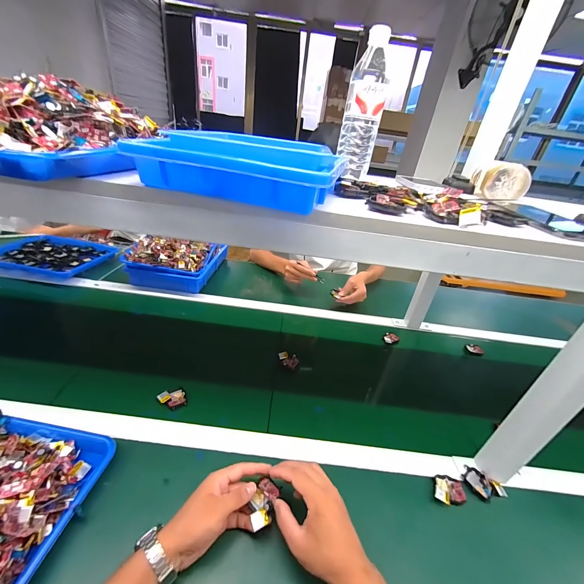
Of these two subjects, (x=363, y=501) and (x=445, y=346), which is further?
(x=445, y=346)

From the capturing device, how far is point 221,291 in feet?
2.977

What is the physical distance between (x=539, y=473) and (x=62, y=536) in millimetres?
745

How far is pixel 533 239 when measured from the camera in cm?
30.8

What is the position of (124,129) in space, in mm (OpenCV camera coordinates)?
(-212, -206, 349)

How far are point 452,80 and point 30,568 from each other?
279.8 centimetres

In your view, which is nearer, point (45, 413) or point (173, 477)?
point (173, 477)

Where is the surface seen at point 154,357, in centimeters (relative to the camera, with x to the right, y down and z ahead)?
(-47.6, 22.5, 95.4)

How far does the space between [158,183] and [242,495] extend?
1.317 feet

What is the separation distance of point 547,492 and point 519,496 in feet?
0.188

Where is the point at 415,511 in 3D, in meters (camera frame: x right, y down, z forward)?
(0.194, 0.343, 0.433)

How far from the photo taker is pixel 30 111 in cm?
28.2

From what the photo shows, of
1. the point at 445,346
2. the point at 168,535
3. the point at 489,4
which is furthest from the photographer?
the point at 489,4

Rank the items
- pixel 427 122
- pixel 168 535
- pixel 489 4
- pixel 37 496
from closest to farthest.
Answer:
1. pixel 168 535
2. pixel 37 496
3. pixel 489 4
4. pixel 427 122

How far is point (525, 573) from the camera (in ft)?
1.238

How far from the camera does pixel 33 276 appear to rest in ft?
2.630

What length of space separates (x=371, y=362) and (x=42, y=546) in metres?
1.147

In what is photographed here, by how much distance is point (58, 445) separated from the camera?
1.423 feet

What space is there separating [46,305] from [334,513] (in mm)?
1829

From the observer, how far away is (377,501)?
1.477 feet

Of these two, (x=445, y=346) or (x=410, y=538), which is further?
(x=445, y=346)

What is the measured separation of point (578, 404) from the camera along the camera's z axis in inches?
14.51

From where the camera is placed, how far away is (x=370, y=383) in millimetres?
1243
